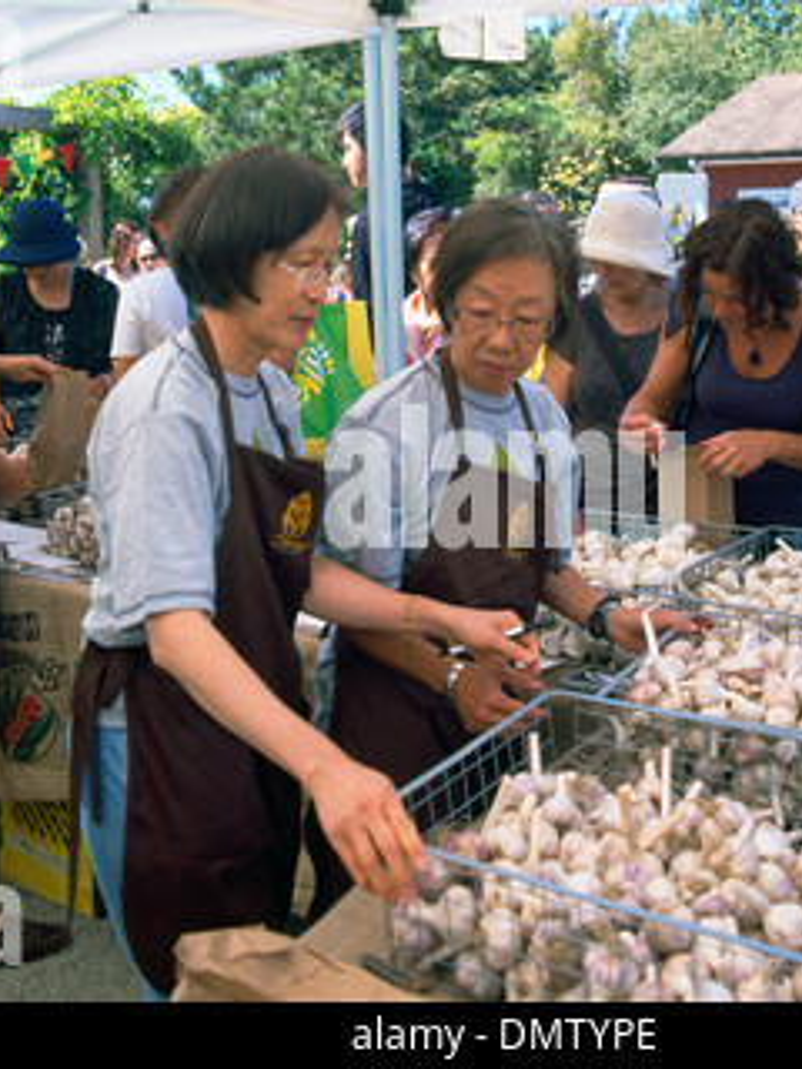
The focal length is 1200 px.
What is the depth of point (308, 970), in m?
1.128
